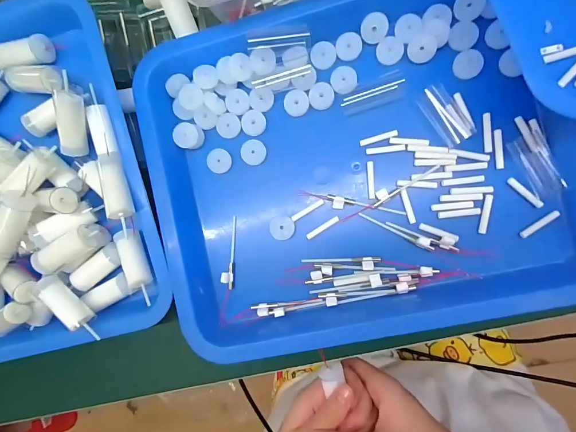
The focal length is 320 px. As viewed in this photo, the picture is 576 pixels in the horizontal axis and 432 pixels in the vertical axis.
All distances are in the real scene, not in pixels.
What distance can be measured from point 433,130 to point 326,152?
0.085m

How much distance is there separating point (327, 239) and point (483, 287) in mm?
126

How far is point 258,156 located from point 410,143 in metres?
0.124

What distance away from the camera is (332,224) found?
0.270 metres

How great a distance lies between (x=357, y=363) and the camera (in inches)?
11.46

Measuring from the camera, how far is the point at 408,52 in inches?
10.38

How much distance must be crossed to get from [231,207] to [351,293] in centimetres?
12.4

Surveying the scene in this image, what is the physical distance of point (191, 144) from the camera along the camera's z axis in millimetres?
281

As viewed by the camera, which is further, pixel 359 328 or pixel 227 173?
pixel 227 173

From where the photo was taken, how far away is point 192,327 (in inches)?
9.97

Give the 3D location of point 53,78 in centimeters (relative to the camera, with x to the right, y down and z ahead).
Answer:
(-18.6, -10.9, 25.7)

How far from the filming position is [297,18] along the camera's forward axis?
0.876 feet

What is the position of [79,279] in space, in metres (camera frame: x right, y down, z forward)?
(-0.183, 0.056, 0.278)

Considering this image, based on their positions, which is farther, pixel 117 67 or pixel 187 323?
pixel 117 67

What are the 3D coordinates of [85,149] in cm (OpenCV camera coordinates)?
(-17.2, -5.6, 27.3)

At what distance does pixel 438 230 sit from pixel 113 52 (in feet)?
1.057

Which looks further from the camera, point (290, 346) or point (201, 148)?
point (201, 148)

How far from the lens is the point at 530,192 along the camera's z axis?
249 millimetres

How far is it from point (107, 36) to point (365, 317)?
33.3 cm

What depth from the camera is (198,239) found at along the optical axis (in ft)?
0.925

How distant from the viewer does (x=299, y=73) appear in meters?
0.275
